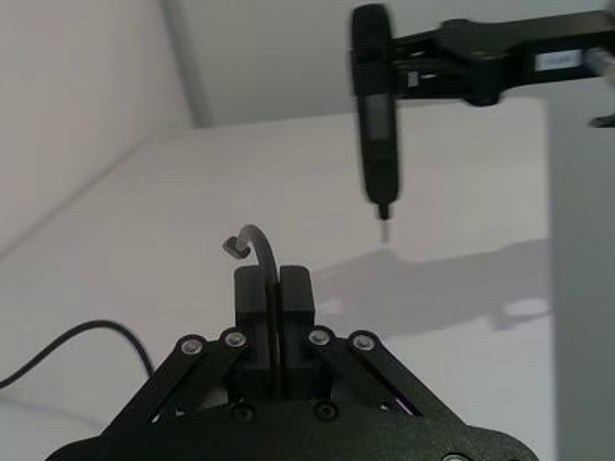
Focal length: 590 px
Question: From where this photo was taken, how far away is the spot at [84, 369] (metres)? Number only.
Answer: 0.430

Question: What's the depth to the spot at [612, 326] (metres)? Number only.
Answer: 0.951

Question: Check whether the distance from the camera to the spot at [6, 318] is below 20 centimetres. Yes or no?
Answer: no

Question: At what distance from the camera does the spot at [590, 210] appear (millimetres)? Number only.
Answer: 879

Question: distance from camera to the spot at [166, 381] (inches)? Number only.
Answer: 5.4

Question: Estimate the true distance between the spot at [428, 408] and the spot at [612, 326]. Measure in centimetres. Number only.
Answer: 93.8

